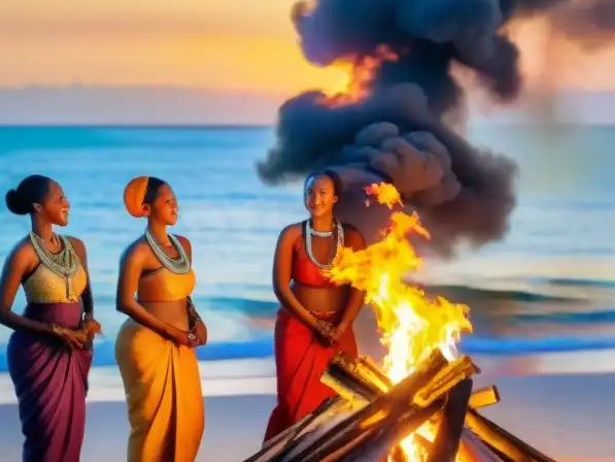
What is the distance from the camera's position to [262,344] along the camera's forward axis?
20921 millimetres

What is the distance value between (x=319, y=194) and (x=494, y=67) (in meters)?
10.6

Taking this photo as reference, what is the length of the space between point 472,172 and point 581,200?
26.5 metres

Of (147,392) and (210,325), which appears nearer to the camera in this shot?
(147,392)

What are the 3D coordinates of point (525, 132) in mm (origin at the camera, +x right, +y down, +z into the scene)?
(4796, -2160, 32651)

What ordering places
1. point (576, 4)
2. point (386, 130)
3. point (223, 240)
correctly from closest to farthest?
point (386, 130), point (576, 4), point (223, 240)

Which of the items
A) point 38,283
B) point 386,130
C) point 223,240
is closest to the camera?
point 38,283

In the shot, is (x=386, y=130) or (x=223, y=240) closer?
(x=386, y=130)

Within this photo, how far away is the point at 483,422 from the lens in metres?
7.86

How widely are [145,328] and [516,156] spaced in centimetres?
3369

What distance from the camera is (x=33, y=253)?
25.0ft

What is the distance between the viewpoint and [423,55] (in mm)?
17382

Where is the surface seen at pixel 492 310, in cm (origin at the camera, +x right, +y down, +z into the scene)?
(307, 132, 2461)

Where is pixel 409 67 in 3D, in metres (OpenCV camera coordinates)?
(1.20, -1.92, 17.49)

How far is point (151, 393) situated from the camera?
811 centimetres

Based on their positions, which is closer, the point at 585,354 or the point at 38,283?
the point at 38,283

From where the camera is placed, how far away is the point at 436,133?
16694 millimetres

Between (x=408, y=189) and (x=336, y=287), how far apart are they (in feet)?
22.8

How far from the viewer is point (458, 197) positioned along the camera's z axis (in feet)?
57.3

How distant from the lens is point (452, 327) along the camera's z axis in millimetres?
8111

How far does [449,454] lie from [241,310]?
62.1ft

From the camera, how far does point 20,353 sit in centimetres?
760

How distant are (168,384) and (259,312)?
18.0 meters
